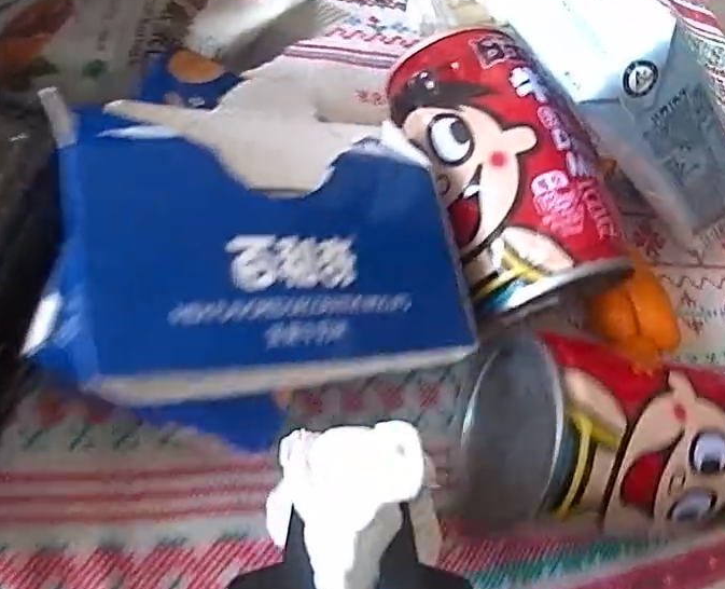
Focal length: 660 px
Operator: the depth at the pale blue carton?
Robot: 157mm
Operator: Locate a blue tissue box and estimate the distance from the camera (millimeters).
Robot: x=256, y=276, 124mm
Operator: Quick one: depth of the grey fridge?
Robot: There isn't a grey fridge in this view.
